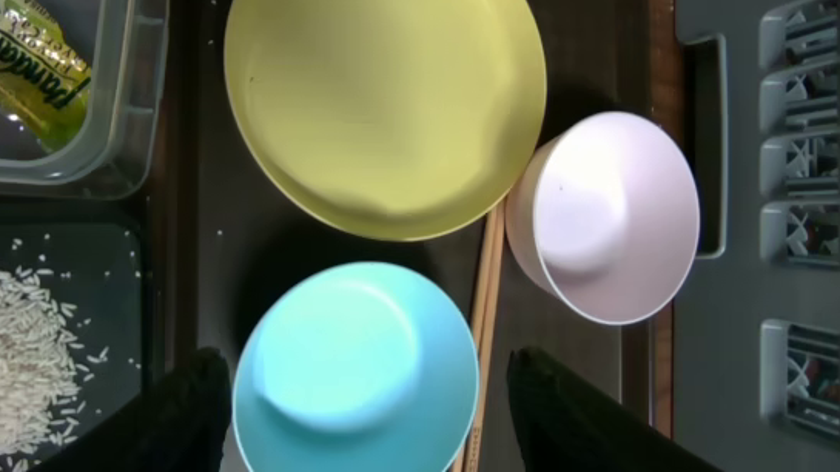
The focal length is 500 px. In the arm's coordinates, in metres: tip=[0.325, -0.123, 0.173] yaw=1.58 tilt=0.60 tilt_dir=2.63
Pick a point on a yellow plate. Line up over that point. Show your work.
Yellow plate: pixel (387, 80)
Spot straight below the gripper: (252, 276)
Gap right in the picture ≈ 0.073 m
Gap up in the picture ≈ 0.110 m
Picture right, in the arm's axes = (cos(yaw), sin(yaw)) = (cos(1.58), sin(1.58)) = (-0.009, 1.000)
Picture up, in the arm's axes = (-sin(yaw), cos(yaw)) = (-1.000, -0.009)
Move = gap right · picture right + gap up · picture up = 0.073 · (-0.009, 1.000) + 0.110 · (-1.000, -0.009) = (-0.111, 0.072) m
Target = tip + move = (0.325, -0.123) + (-0.111, 0.072) = (0.214, -0.051) m
Length of the move = √((-0.111)² + 0.072²) = 0.132 m
Lined up before the move (within 0.02 m)? 0.132 ≥ 0.02, so no
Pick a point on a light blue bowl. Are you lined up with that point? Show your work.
Light blue bowl: pixel (356, 392)
Spot straight below the gripper: (252, 276)
Gap right in the picture ≈ 0.058 m
Gap up in the picture ≈ -0.066 m
Picture right, in the arm's axes = (cos(yaw), sin(yaw)) = (cos(1.58), sin(1.58)) = (-0.009, 1.000)
Picture up, in the arm's axes = (-sin(yaw), cos(yaw)) = (-1.000, -0.009)
Move = gap right · picture right + gap up · picture up = 0.058 · (-0.009, 1.000) + (-0.066) · (-1.000, -0.009) = (0.065, 0.059) m
Target = tip + move = (0.325, -0.123) + (0.065, 0.059) = (0.390, -0.064) m
Length of the move = √(0.065² + 0.059²) = 0.088 m
Lined up (within 0.02 m)? 0.088 ≥ 0.02, so no
